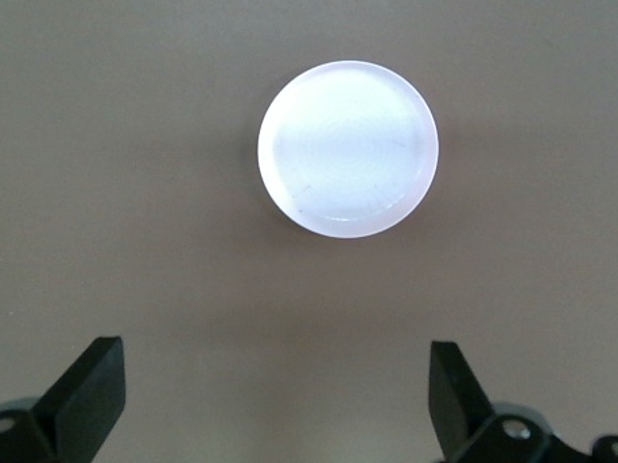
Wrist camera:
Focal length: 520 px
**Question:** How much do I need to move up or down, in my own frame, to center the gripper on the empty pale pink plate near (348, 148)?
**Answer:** 3.1 cm up

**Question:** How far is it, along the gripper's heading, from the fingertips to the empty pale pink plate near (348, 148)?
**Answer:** approximately 38.7 cm

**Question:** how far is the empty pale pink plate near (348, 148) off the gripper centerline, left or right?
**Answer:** 4.8 cm right

